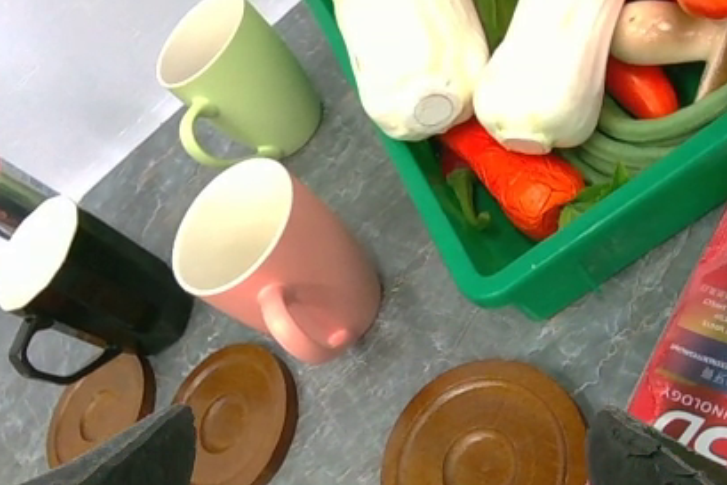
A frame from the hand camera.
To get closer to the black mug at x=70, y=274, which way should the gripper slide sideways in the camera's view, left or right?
left

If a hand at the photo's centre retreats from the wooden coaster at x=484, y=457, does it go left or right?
left

